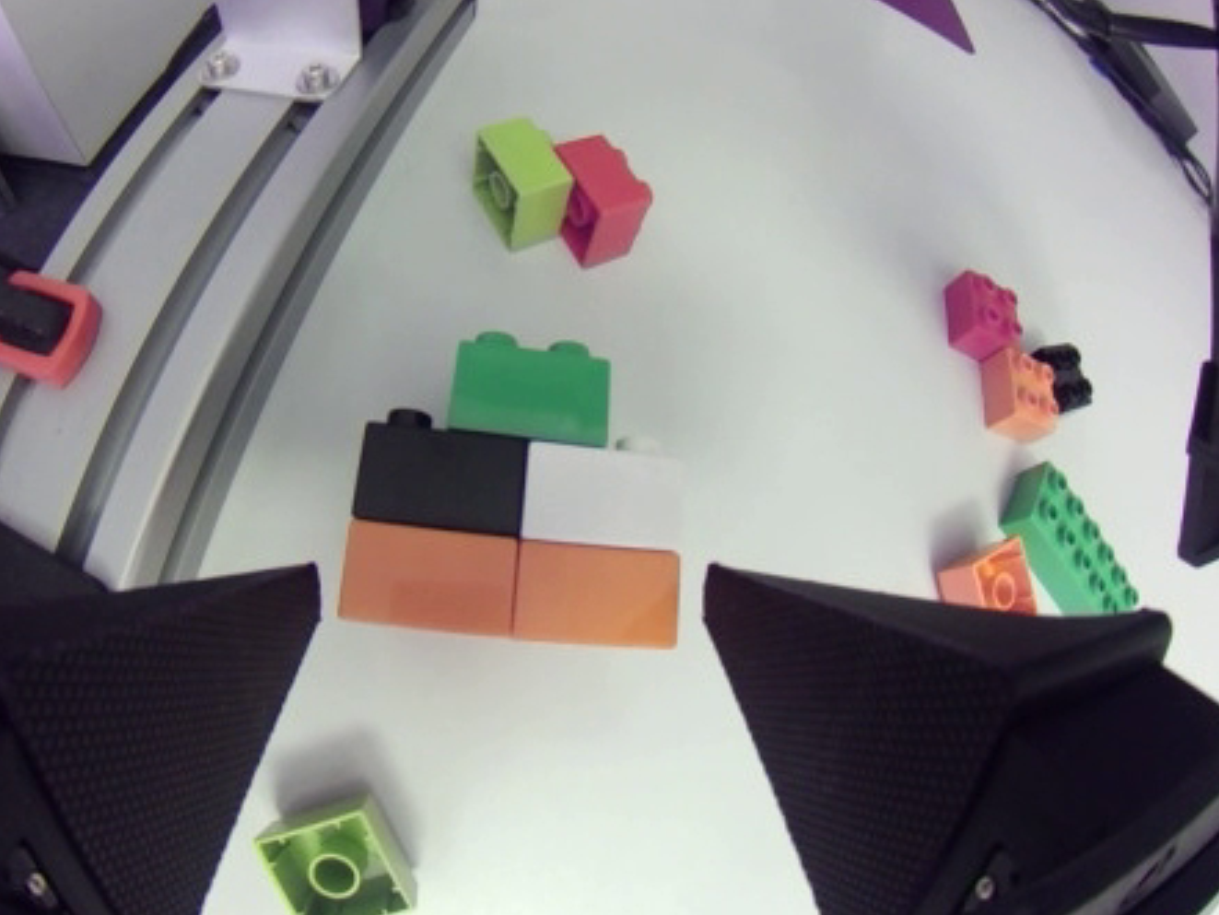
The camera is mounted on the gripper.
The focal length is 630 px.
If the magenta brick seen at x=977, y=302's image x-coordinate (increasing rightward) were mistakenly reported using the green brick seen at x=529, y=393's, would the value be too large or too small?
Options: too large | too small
too small
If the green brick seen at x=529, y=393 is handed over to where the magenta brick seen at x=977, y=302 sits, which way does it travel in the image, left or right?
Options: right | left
right
